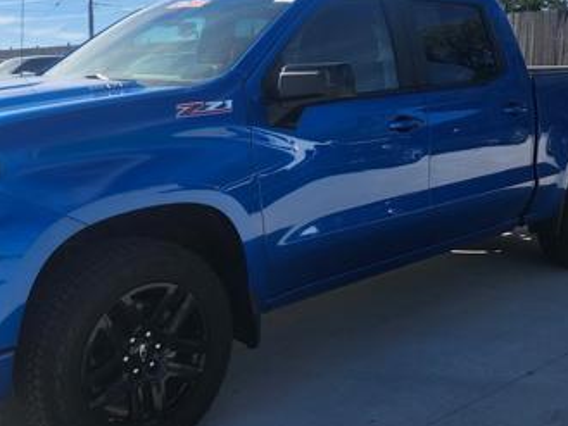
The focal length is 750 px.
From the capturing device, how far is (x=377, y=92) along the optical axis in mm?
3841

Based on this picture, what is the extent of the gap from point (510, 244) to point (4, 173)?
15.9ft

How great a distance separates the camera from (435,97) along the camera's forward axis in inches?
163

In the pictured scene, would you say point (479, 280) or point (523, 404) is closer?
point (523, 404)

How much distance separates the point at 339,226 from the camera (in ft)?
12.0

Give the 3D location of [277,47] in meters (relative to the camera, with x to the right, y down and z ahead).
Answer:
(-0.03, -0.76, 3.41)

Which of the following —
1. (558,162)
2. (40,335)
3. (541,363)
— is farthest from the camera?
(558,162)

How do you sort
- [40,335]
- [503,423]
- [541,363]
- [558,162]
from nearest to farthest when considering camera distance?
[40,335] < [503,423] < [541,363] < [558,162]

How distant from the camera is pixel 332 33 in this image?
3.76 metres

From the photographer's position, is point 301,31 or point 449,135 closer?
point 301,31

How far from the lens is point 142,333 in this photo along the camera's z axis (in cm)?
301

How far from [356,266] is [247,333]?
75 centimetres

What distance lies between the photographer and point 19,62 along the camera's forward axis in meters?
19.3

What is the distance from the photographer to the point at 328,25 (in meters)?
3.75

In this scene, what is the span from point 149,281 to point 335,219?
3.52 ft

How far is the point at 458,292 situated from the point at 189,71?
8.84 ft

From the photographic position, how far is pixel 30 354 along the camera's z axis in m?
2.72

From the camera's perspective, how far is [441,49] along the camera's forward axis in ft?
14.3

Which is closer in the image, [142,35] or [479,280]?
[142,35]

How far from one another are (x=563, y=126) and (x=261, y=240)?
111 inches

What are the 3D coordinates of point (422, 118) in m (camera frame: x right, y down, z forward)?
(0.75, -0.51, 4.02)

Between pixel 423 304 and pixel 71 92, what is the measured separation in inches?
112

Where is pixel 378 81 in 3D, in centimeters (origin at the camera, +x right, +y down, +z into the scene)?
(50, -69, 389)
